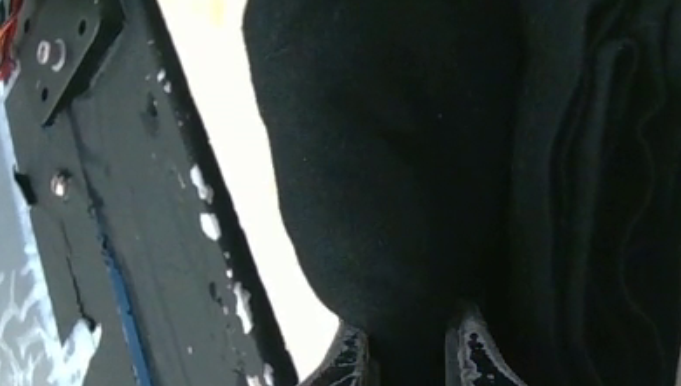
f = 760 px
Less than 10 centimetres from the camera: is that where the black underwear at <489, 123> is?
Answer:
No
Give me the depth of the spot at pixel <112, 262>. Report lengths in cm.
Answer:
29.8 centimetres
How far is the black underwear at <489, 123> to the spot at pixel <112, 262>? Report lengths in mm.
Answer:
197 millimetres
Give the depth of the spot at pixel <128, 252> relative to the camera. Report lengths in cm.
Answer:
29.3 centimetres
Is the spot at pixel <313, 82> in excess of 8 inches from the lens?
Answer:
No
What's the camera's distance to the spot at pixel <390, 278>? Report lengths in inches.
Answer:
5.2 inches
